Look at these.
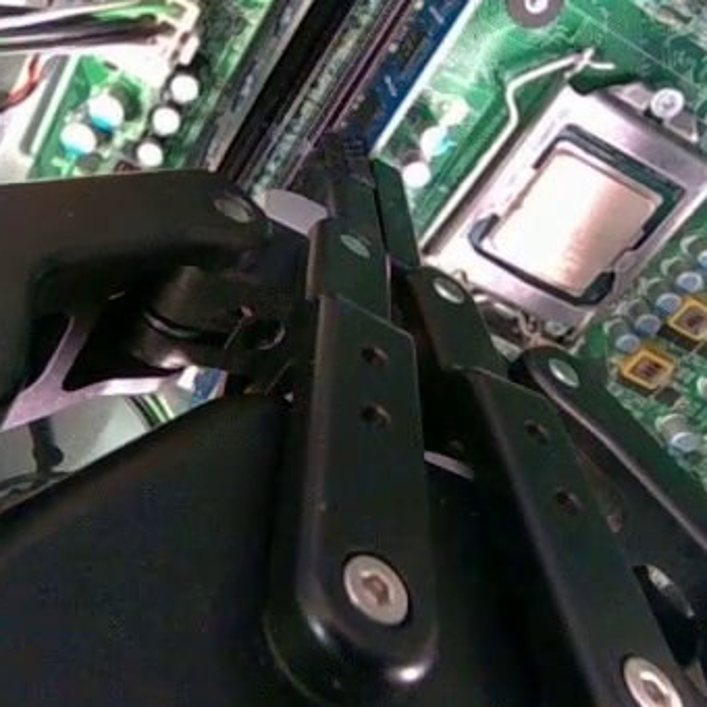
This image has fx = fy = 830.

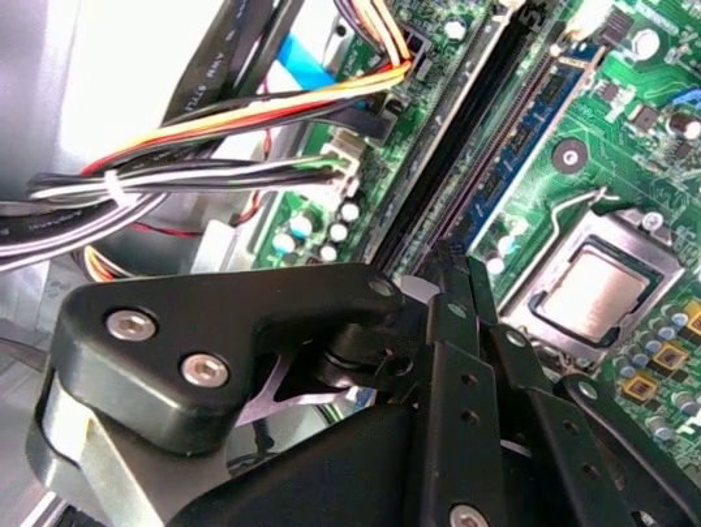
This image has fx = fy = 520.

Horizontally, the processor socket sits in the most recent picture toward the right.
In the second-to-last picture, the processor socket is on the right.
